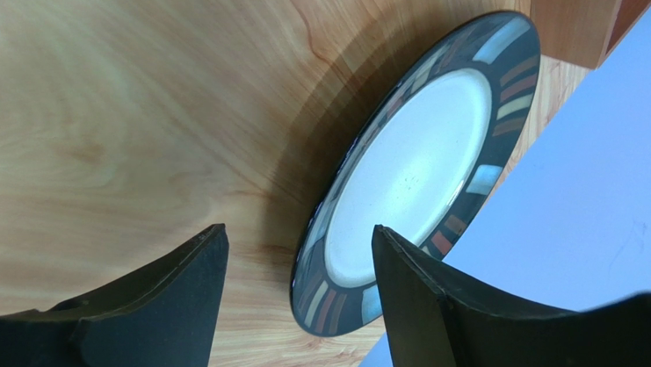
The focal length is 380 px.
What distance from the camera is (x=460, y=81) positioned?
0.23 metres

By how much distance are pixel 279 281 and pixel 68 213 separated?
132 millimetres

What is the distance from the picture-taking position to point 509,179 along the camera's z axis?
469mm

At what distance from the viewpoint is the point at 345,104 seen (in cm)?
18.3

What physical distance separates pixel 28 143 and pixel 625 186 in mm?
529

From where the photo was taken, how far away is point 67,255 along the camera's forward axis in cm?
12.2

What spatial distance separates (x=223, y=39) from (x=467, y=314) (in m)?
0.11

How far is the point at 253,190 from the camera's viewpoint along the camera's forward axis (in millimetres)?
169

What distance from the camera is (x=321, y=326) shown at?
0.23 metres

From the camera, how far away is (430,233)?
0.31 metres

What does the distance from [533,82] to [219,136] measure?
0.756 ft

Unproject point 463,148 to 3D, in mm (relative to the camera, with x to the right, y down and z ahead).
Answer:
(100, -25, 281)

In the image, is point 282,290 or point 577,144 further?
point 577,144

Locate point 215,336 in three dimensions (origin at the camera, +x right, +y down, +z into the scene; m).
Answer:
(-0.062, 0.087, 0.209)

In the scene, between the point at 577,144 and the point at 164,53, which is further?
the point at 577,144

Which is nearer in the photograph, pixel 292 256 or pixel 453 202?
pixel 292 256

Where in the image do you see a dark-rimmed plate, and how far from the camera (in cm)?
[411, 161], 24.4 cm

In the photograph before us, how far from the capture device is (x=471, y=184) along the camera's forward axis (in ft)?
1.02
